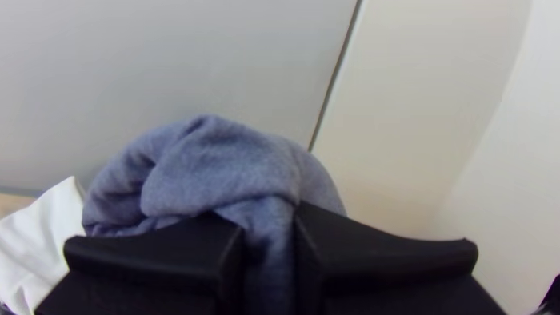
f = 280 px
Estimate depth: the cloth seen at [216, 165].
about 7.8 centimetres
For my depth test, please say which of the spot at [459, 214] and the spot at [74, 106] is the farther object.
the spot at [459, 214]
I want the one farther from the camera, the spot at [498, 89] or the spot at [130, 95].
the spot at [498, 89]
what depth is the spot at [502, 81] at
about 76.7 centimetres
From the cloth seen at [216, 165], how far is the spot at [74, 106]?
about 40.5 centimetres
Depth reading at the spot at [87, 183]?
about 41.7 centimetres
